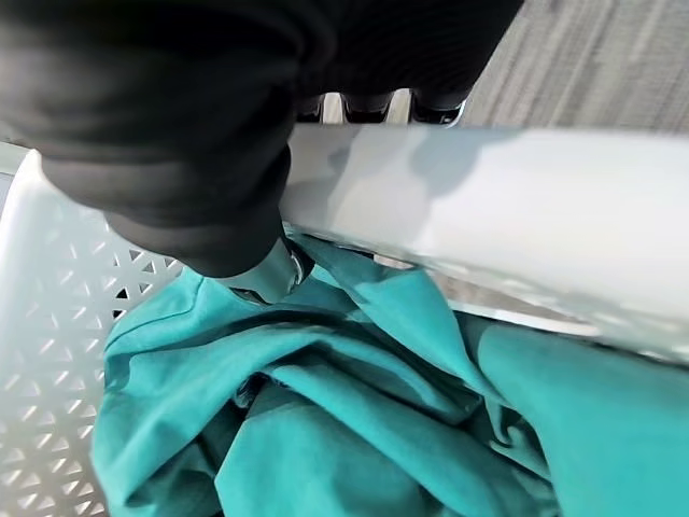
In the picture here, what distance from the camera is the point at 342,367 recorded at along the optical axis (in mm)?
117

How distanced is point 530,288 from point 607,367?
2.9cm

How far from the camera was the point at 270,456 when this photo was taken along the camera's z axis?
105 mm

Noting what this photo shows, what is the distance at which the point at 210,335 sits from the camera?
0.13m

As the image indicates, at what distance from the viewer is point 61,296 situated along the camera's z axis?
135 mm

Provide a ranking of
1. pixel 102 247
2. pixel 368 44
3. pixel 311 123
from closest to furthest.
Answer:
pixel 368 44
pixel 311 123
pixel 102 247

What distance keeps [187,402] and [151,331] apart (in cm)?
3.5

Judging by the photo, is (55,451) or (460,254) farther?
(55,451)

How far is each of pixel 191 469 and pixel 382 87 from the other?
13.5 centimetres

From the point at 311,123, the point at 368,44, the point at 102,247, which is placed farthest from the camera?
the point at 102,247

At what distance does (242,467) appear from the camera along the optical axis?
10.6 centimetres

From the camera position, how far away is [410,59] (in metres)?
0.07

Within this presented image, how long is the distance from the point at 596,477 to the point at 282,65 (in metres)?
0.11

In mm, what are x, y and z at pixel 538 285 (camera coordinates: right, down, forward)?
(49, 3, 80)

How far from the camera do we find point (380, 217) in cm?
8.7

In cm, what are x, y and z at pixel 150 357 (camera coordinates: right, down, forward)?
(-7.3, 3.4, 14.1)

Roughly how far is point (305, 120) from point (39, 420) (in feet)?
0.53

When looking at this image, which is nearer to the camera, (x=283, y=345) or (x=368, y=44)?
(x=368, y=44)

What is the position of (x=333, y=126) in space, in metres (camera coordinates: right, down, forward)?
(0.002, -0.041, 0.095)

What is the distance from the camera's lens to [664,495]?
0.07m

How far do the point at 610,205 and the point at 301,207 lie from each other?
70 mm

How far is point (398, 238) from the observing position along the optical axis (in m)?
0.09

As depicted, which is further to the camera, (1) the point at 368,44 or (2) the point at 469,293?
(2) the point at 469,293
